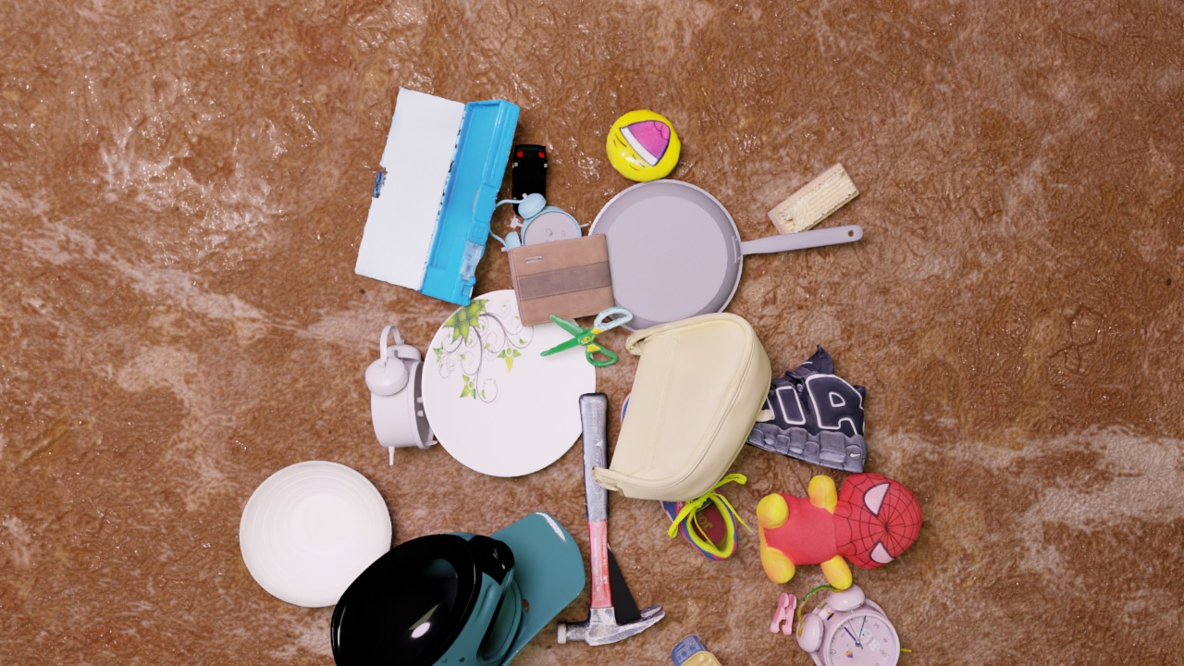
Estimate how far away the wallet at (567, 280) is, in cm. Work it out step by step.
Opposite edges: (514, 288), (610, 274)
Actual span ≈ 11.9 cm
Apparent span = √((610 - 514)² + (288 - 274)²) = 97 px
Focal length ≈ 850 px
Depth = focal length · actual span / apparent span = 850 · 11.9 / 97 = 104.3 cm
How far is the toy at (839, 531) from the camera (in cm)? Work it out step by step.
Opposite edges: (758, 529), (920, 529)
Actual span ≈ 21.0 cm
Apparent span = 920 - 758 = 162 px
Depth = focal length · actual span / apparent span = 850 · 21.0 / 162 = 110.2 cm
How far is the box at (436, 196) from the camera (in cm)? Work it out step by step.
Opposite edges: (494, 99), (442, 300)
Actual span ≈ 25.5 cm
Apparent span = √((494 - 442)² + (300 - 99)²) = 208 px
Depth = focal length · actual span / apparent span = 850 · 25.5 / 208 = 104.2 cm
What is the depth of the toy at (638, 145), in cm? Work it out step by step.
Opposite edges: (605, 145), (681, 145)
Actual span ≈ 9.5 cm
Apparent span = 681 - 605 = 76 px
Depth = focal length · actual span / apparent span = 850 · 9.5 / 76 = 106.2 cm
